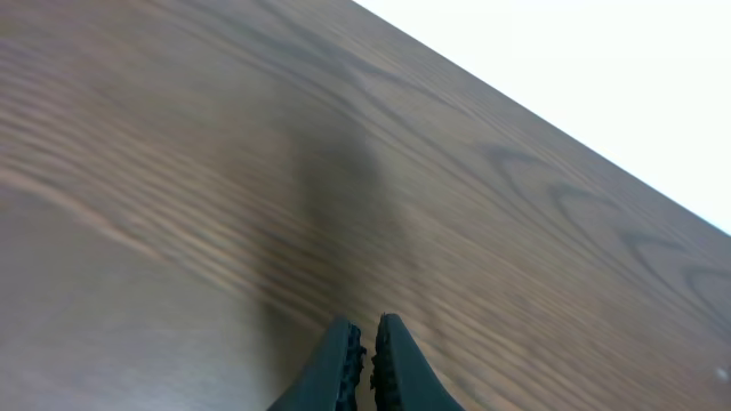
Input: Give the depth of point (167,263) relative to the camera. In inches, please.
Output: 10.5
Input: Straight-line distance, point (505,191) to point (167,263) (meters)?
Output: 0.327
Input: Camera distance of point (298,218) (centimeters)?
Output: 31.2
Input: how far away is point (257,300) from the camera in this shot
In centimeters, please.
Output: 27.8
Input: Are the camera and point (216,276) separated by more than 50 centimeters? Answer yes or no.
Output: no
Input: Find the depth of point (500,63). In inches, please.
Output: 16.5
